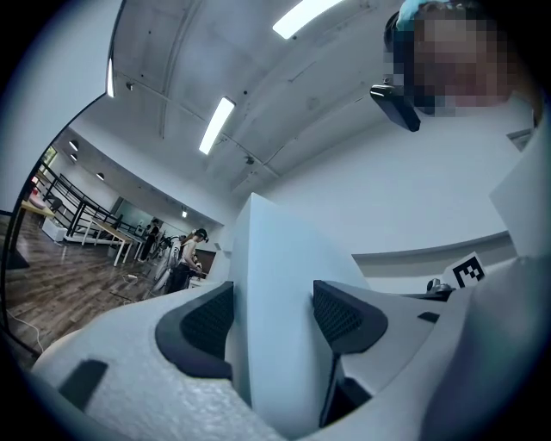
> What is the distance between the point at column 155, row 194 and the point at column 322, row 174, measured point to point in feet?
Close to 21.7ft.
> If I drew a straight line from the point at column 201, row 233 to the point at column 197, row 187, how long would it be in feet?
It's about 4.9ft.
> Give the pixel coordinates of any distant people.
column 183, row 258
